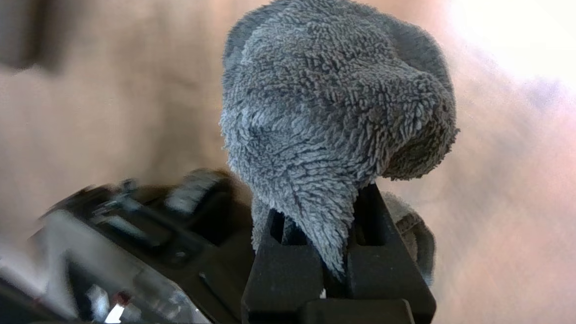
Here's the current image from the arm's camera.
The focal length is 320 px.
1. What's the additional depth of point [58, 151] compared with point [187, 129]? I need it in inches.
~9.2 inches
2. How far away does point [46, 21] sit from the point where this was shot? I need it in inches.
~25.1 inches
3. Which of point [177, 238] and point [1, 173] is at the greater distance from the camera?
point [1, 173]
